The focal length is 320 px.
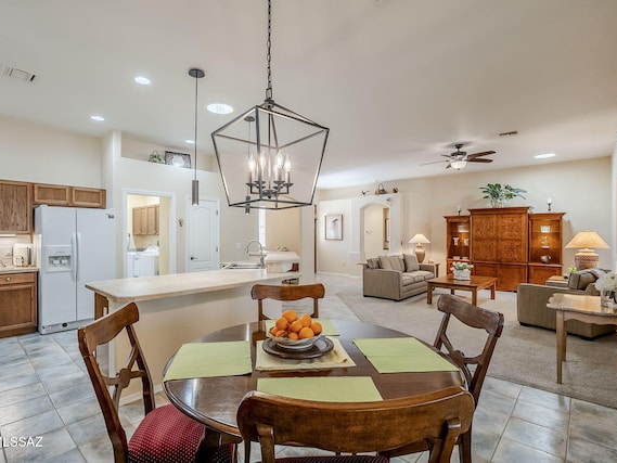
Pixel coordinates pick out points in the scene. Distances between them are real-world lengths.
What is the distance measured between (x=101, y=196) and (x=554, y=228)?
28.6 ft

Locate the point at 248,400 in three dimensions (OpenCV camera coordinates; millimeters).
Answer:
(-125, 351, 658)

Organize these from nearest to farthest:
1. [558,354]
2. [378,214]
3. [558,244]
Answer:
[558,354] < [558,244] < [378,214]

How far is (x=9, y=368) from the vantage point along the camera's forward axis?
9.85 feet

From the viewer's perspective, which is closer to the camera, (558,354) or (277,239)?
(558,354)

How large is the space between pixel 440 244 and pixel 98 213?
7668 mm

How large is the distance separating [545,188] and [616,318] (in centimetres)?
545

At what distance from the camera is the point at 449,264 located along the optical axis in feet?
26.6

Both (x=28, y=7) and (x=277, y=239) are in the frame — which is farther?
(x=277, y=239)

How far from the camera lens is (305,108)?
12.7 ft

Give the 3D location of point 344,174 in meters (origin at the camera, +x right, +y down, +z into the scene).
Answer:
(0.88, -1.44, 8.03)

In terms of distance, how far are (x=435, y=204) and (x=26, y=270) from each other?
27.7 feet

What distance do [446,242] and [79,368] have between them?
26.0ft

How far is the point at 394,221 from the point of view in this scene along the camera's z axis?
28.9ft

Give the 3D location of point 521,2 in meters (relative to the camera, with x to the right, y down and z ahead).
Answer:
(1.40, -1.51, 2.17)

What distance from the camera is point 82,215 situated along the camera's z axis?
438cm

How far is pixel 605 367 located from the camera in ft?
10.4

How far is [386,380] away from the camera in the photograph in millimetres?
1210

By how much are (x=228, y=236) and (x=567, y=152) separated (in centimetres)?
650

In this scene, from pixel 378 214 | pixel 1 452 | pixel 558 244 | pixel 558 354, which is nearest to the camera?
pixel 1 452

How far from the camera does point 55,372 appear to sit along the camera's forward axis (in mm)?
2920

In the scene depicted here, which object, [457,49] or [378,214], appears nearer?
[457,49]

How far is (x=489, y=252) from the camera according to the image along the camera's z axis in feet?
24.1
